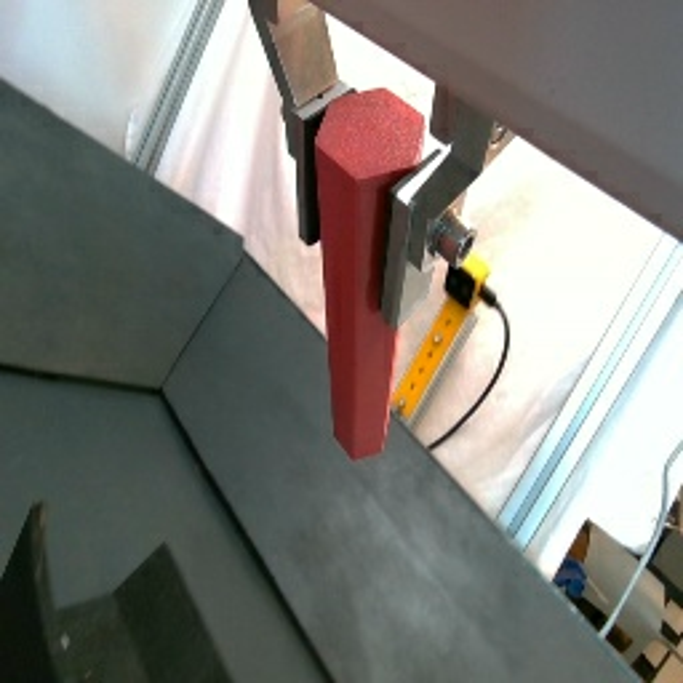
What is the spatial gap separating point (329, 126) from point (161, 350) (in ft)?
1.484

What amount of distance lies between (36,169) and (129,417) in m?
0.209

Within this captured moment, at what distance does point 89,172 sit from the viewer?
0.460m

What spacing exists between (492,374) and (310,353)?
9.49 inches

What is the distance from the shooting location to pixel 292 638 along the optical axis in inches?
14.68

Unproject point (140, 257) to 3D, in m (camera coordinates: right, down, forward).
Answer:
(-0.235, -0.079, 0.506)

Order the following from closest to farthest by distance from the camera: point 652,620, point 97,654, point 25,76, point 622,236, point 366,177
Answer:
point 366,177 → point 97,654 → point 622,236 → point 25,76 → point 652,620

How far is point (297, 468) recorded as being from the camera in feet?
1.518

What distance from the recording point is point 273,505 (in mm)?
438

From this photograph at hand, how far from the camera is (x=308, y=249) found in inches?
27.56

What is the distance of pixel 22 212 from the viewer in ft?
1.309

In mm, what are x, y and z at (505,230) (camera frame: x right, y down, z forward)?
(233, -116, 564)

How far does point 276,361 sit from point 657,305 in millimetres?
435

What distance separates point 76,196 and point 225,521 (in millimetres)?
306

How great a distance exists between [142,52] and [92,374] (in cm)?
75.7

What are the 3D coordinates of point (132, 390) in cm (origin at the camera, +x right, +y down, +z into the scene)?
(-23.7, 4.1, 49.0)

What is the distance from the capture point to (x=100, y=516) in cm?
33.6

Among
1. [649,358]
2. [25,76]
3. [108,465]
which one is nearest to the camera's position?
[108,465]

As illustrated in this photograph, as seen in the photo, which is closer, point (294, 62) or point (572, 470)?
point (294, 62)

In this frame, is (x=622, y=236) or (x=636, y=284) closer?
(x=636, y=284)

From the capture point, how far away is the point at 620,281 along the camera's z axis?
484 mm

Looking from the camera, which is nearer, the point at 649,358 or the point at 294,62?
the point at 294,62

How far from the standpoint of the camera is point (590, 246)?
0.509 m
